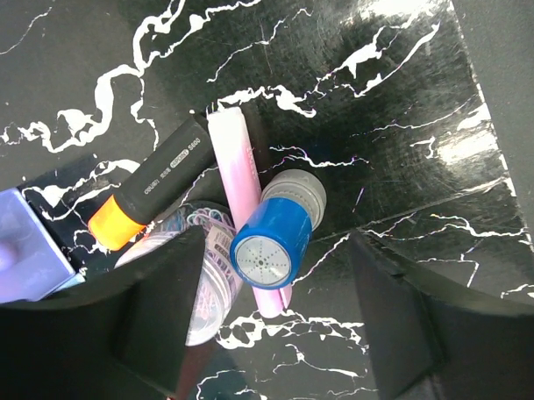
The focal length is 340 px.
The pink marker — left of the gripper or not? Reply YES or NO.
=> YES
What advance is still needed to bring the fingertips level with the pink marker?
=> About 4.2 cm
